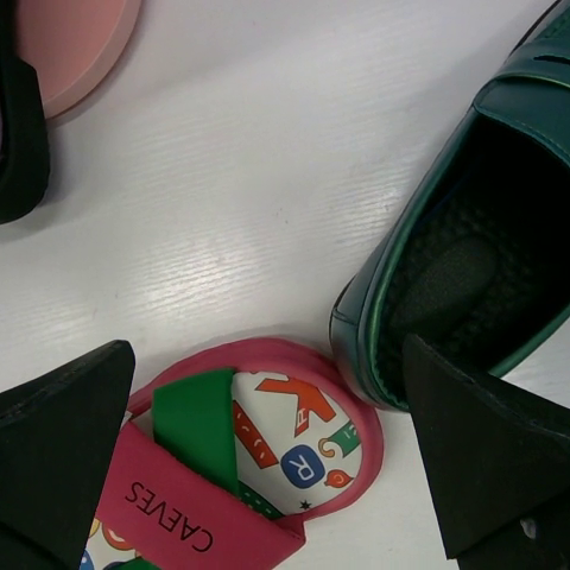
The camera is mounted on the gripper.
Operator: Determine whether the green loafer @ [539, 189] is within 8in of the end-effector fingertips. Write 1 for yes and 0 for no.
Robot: 1
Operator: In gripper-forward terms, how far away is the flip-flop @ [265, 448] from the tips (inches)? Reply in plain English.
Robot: The along-axis distance from the fingertips to the flip-flop @ [265, 448] works out to 0.5in.
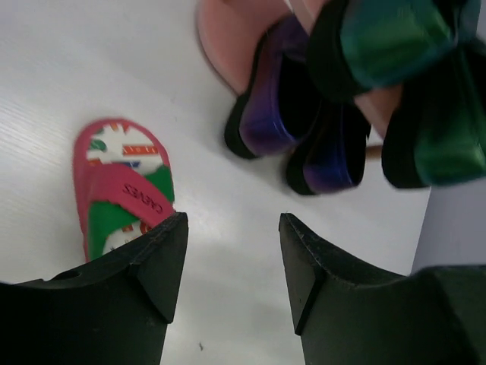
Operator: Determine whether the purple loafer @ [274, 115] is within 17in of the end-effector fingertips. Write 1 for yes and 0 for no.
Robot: 1
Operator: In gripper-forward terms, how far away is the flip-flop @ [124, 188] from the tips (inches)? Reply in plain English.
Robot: The along-axis distance from the fingertips to the flip-flop @ [124, 188] works out to 3.8in.
